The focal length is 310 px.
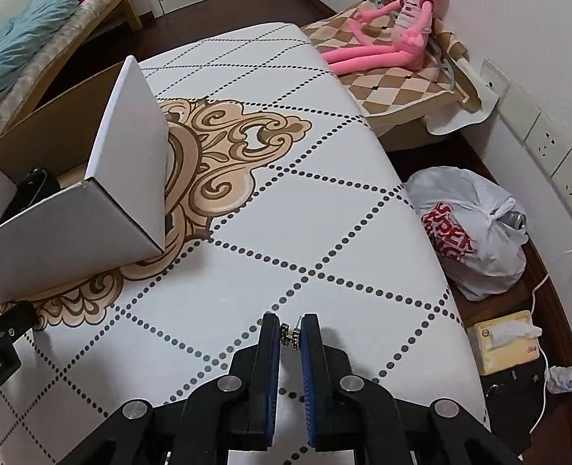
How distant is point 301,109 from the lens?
8.23 inches

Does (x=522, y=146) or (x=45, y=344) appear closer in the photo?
(x=45, y=344)

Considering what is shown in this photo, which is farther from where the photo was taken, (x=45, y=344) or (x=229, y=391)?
(x=45, y=344)

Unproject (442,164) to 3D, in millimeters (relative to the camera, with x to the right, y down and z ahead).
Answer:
(371, -166, 654)

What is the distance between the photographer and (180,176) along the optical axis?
0.193 metres

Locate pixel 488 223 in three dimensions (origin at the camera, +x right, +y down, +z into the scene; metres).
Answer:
(0.329, -0.018, 0.423)

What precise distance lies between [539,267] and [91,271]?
27.87 inches

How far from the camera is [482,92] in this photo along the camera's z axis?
479 millimetres

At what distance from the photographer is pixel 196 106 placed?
0.232 meters

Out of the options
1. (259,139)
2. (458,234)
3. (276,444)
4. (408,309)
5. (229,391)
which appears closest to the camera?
(229,391)

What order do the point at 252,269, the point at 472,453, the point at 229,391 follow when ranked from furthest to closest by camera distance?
the point at 252,269 → the point at 229,391 → the point at 472,453

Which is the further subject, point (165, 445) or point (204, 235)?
point (204, 235)

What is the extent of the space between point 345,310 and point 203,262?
77 mm

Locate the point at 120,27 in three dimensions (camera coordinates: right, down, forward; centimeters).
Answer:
(-125.8, -157.3, 169.7)

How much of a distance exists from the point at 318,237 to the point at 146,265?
9.8 cm

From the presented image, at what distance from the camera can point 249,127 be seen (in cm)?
20.6

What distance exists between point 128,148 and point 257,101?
0.378ft

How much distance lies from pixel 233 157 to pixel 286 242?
0.074 metres

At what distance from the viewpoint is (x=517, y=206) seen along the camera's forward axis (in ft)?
1.393

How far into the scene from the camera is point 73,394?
0.128 meters

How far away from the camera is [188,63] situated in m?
0.279

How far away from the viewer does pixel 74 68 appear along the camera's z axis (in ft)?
5.130

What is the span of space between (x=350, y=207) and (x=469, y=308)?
0.509 meters
